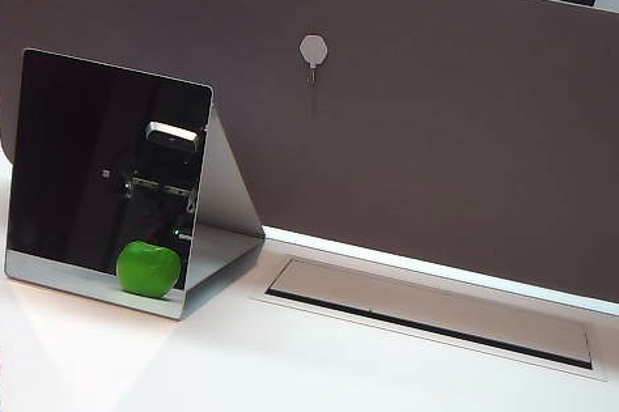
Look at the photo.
Input: Does the apple at <147, 267> measure less than 30 millimetres from side to side? Answer yes or no.
Output: no
Input: What distance separates the apple at <147, 267> from the camera (millimetres)? Leave out the unit.
Output: 591
